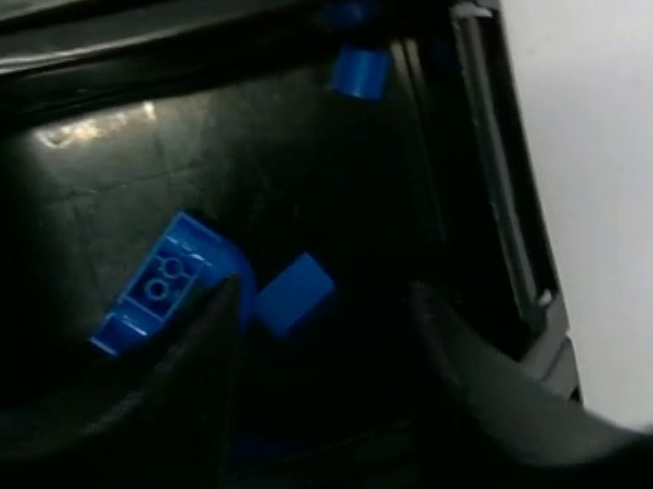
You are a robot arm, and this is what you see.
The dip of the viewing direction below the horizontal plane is 80 deg.
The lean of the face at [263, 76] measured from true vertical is 84 deg.
